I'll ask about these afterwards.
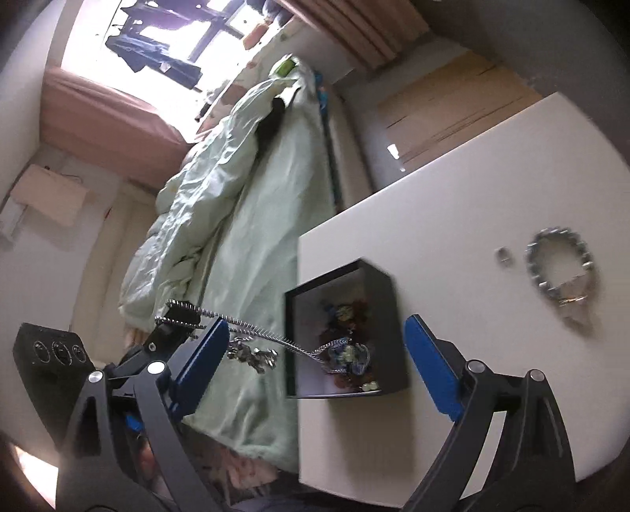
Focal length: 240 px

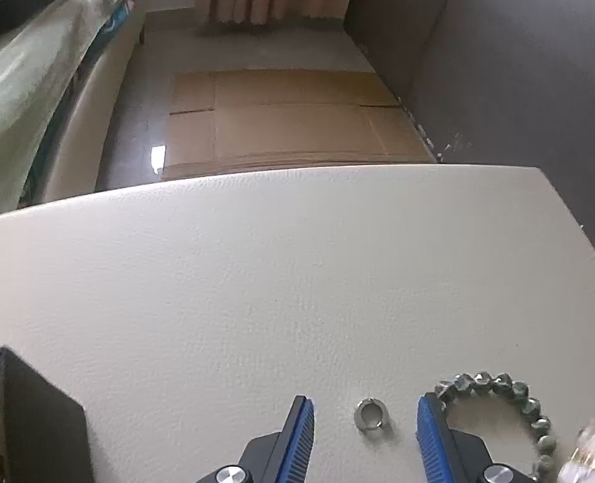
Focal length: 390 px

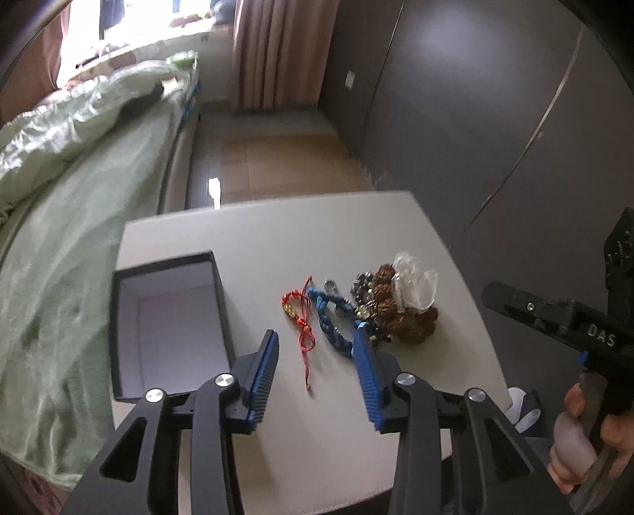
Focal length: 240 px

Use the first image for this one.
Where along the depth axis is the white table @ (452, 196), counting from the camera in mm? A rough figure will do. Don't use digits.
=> two hundred seventeen millimetres
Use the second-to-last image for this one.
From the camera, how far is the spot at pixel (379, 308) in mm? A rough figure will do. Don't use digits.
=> one hundred sixty-three millimetres
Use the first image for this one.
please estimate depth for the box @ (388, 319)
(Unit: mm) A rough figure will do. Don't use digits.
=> two hundred millimetres
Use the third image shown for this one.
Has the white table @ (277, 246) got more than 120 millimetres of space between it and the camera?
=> yep
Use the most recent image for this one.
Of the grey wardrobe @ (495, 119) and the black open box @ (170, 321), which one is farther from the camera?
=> the grey wardrobe
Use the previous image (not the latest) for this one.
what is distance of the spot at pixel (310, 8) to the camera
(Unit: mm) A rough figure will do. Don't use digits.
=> one thousand three hundred fifty millimetres
